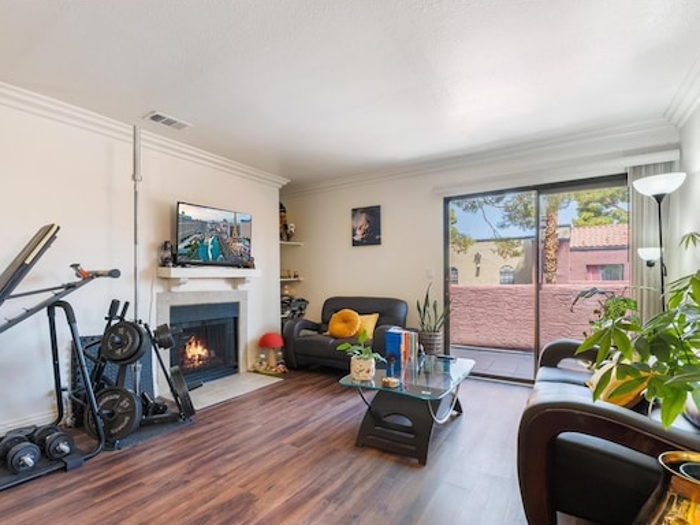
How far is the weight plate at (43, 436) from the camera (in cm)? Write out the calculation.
Opposite edges: (34, 442), (55, 425)
Real span: about 17.7 cm
Span in the image = sqrt((55 - 34)^2 + (442 - 425)^2) = 27 px
Focal length: about 370 px
Depth = focal length * real span / span in the image = 370 * 17.7 / 27 = 242.6 cm
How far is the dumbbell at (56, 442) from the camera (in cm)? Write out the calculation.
Opposite edges: (36, 442), (73, 442)
Real span: about 23.1 cm
Span in the image = 73 - 36 = 37 px
Depth = focal length * real span / span in the image = 370 * 23.1 / 37 = 231.0 cm
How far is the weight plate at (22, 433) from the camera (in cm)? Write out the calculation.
Opposite edges: (2, 438), (35, 433)
Real span: about 22.6 cm
Span in the image = sqrt((35 - 2)^2 + (438 - 433)^2) = 33 px
Depth = focal length * real span / span in the image = 370 * 22.6 / 33 = 253.4 cm
